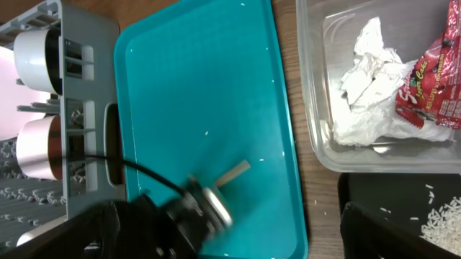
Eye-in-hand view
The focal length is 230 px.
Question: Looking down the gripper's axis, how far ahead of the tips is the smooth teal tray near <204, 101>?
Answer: around 274 millimetres

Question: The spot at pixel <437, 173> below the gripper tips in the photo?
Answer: no

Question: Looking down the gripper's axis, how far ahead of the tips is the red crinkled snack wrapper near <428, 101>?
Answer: around 119 millimetres

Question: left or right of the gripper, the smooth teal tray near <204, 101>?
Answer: left

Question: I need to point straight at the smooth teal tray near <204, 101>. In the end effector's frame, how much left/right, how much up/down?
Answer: left by 39 millimetres, then down by 41 millimetres

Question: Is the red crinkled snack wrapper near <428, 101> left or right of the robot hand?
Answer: right

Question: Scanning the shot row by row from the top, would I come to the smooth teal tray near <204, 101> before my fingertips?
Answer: yes

